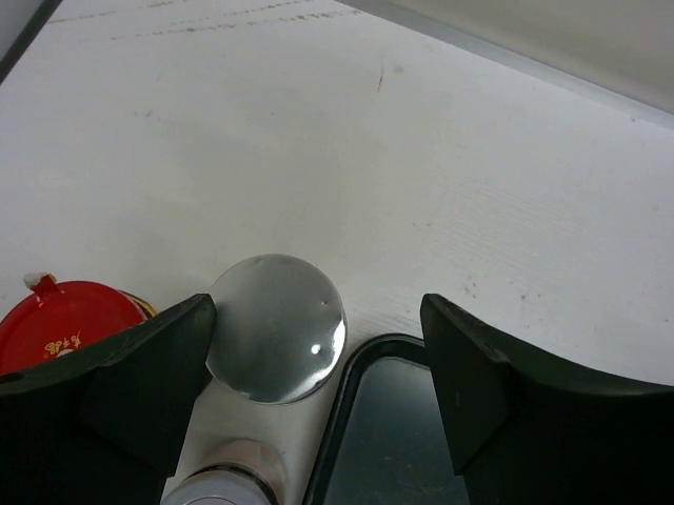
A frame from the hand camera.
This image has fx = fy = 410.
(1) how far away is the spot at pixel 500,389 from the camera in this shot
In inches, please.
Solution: About 3.2 inches
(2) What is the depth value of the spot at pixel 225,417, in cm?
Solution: About 28.7 centimeters
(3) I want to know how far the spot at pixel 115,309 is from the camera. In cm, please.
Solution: About 17.0 centimeters
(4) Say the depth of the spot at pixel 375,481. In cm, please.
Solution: About 28.2 centimeters
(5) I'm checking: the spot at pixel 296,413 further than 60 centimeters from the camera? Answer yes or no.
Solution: No
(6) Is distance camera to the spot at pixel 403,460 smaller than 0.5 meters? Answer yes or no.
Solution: Yes
